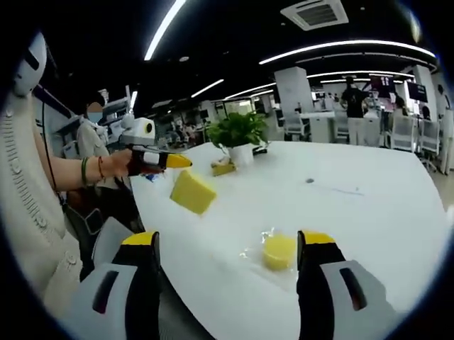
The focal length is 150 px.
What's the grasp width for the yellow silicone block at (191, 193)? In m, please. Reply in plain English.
Just about 0.082 m.
